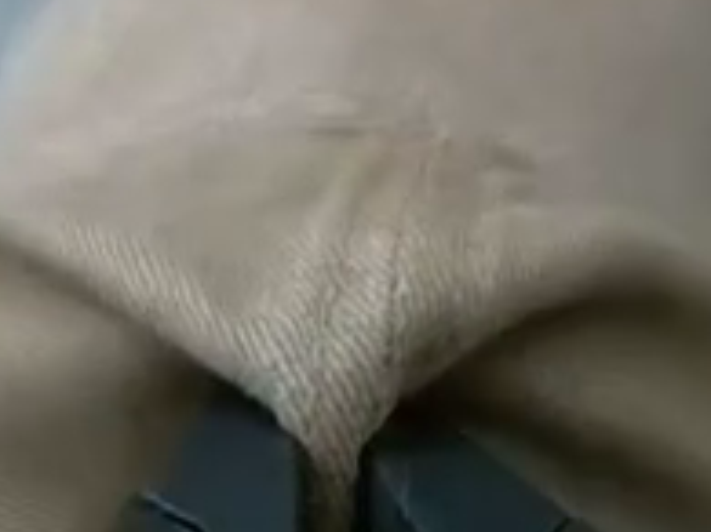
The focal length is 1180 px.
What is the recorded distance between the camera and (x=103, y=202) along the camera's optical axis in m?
0.095

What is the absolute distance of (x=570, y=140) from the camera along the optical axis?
0.105 m

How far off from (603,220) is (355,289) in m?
0.024

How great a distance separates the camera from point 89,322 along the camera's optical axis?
3.77 inches

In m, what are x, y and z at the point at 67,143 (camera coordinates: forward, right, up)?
(0.099, -0.025, 0.010)

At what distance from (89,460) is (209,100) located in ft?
0.104

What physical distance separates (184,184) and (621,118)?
41 millimetres

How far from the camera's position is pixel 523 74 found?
0.105 meters

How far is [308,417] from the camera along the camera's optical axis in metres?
0.089

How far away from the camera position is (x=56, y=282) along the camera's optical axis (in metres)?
0.096

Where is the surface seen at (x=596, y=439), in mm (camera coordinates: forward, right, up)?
(99, 19, -14)

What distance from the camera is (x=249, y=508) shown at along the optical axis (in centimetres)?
7.5

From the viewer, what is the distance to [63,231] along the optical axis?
3.70 inches

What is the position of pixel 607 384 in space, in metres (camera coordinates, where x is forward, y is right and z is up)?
(0.100, 0.020, -0.010)

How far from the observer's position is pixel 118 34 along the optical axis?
4.14 inches
